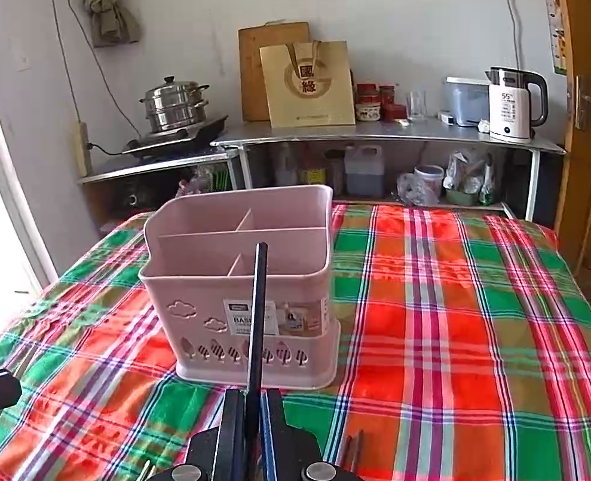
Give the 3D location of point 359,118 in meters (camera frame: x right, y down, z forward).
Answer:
(0.251, -0.473, 1.350)

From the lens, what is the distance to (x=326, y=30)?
1373 mm

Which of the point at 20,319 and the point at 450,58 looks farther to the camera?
the point at 450,58

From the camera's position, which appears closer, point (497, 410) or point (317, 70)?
point (497, 410)

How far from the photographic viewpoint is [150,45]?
1505mm

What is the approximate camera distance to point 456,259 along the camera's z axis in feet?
1.463

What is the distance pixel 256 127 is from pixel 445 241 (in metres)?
1.094

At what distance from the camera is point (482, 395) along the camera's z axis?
0.827ft

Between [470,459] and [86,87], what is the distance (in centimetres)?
175.8

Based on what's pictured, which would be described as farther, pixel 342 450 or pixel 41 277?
pixel 41 277

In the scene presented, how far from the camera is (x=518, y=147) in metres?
0.975

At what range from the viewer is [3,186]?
3.511 ft

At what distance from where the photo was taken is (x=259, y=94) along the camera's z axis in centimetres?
150.2

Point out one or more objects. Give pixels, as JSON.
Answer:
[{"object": "black chopstick", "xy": [258, 314]}]

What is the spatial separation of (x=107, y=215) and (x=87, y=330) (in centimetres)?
133.5

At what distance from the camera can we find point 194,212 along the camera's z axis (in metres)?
0.331

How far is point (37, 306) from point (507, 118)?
1.270m

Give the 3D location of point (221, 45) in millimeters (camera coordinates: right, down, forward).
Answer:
(-297, -898, 1479)
